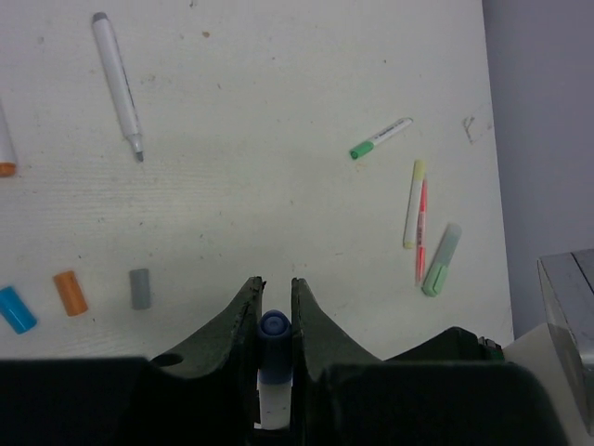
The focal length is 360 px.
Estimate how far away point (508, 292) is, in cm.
63.8
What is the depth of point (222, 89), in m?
0.332
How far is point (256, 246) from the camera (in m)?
0.344
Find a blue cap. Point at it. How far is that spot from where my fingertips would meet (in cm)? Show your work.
Where the fingertips would meet: at (282, 285), depth ≈ 14.8 cm
Blue cap: at (275, 338), depth ≈ 12.2 cm
Forward = object depth - fingertip depth = 12.2 - 14.8 = -2.6 cm
Right of the fingertips ≈ -0.1 cm
Down from the fingertips ≈ 1.4 cm
Distance = √(forward² + right² + down²) = √((-2.6)² + (-0.1)² + 1.4²) = 3.0 cm
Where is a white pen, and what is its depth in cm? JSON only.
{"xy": [102, 27], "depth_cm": 26.7}
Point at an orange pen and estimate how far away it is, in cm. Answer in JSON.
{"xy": [423, 190], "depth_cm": 49.8}
